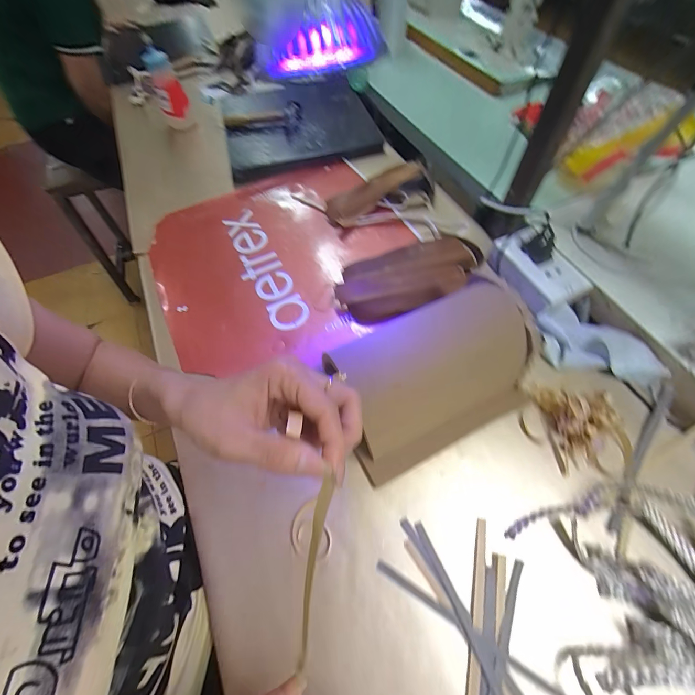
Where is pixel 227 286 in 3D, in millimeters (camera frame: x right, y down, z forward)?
(-183, -93, 496)

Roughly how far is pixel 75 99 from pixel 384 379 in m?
1.085

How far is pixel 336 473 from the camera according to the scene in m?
0.173

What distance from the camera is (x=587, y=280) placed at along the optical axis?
0.433m

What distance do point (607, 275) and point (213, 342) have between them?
1.795ft

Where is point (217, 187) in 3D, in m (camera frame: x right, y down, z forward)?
(-0.331, -0.409, 0.829)

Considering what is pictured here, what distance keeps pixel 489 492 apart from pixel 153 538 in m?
0.320

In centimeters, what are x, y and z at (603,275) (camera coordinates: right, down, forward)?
(34.5, -9.6, 43.8)

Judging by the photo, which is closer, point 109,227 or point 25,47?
point 25,47

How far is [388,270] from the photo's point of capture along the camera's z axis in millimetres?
454

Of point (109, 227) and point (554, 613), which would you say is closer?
point (554, 613)

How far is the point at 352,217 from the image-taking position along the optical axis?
54.5 centimetres

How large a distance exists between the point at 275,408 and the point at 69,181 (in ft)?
5.021

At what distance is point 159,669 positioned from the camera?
0.888 ft

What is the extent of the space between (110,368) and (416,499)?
12.56 inches

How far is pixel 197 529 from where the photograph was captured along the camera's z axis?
0.334 metres

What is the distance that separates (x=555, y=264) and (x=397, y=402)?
0.997 feet

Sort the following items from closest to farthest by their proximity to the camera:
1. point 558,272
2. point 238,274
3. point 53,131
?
point 558,272 < point 238,274 < point 53,131

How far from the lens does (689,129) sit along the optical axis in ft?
1.137

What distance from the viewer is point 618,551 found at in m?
0.307

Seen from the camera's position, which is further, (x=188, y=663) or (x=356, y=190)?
(x=356, y=190)

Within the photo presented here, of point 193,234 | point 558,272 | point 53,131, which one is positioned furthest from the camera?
point 53,131

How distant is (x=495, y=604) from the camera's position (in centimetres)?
29.2
